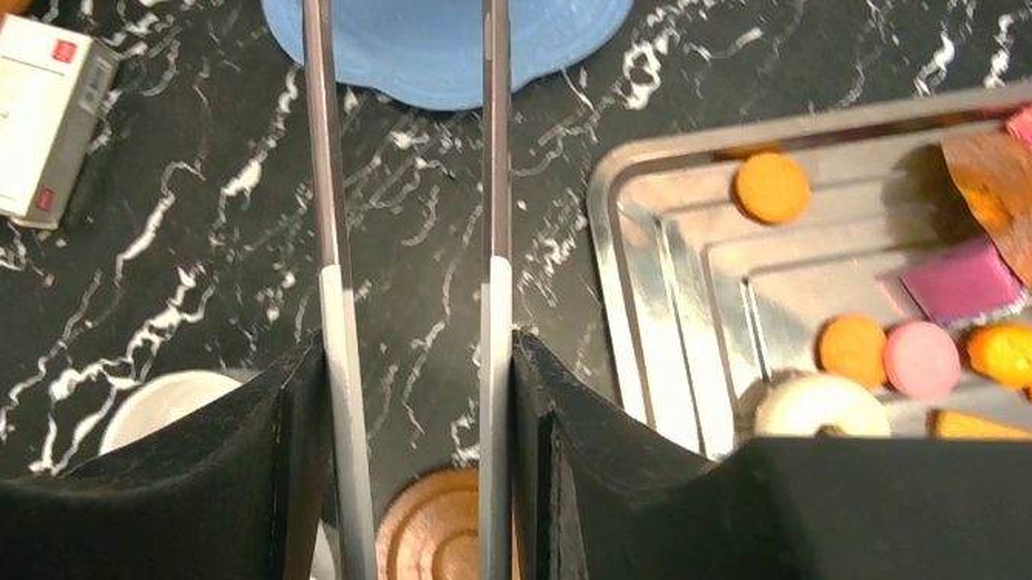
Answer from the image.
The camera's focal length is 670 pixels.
**Question:** How wide must the gripper open to fit around the orange pastry @ [773, 190]?
(1) 4.4 cm (2) 1.0 cm (3) 2.1 cm
**Answer:** 1

**Question:** How far back from the lens is the white donut @ [819, 401]?
(1) 18.7 cm (2) 35.7 cm
**Answer:** 2

